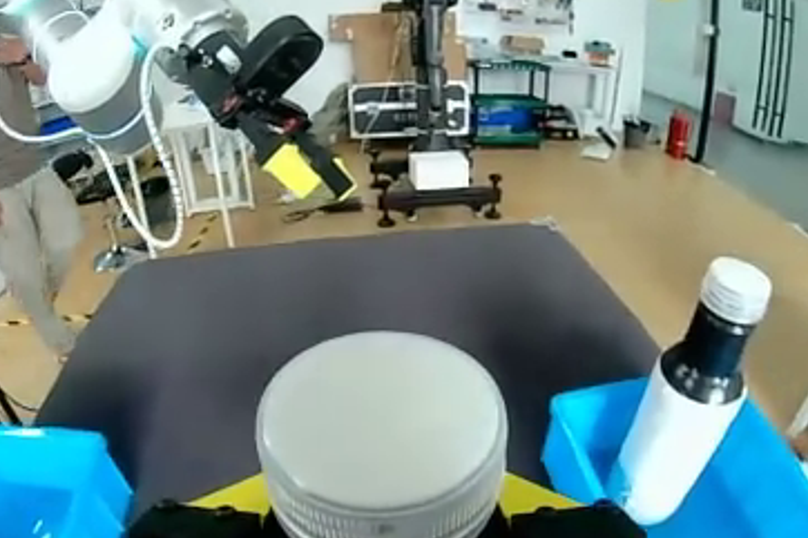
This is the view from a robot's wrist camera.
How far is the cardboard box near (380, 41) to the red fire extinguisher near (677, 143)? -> about 107.8 in
